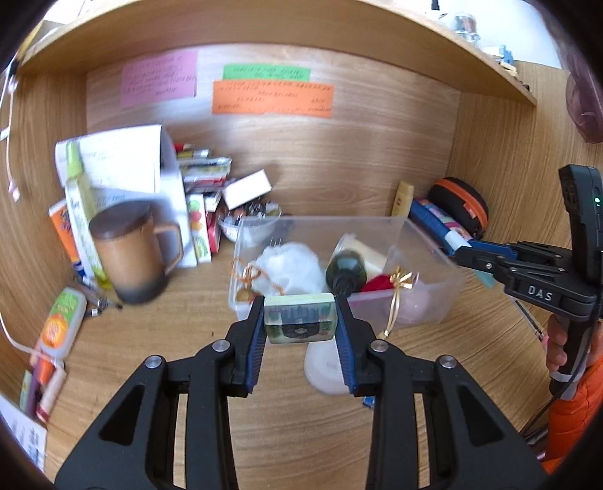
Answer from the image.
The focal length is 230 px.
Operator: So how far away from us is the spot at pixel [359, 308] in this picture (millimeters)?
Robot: 208 mm.
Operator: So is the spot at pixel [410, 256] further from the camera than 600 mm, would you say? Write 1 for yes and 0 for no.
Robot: 0
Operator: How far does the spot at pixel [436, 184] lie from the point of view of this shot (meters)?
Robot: 0.446 m.
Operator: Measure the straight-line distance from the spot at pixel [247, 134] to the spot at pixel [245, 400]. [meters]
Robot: 0.384 m.
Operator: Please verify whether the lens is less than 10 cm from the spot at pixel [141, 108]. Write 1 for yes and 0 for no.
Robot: 0
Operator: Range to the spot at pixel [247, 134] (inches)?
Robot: 14.2 in.
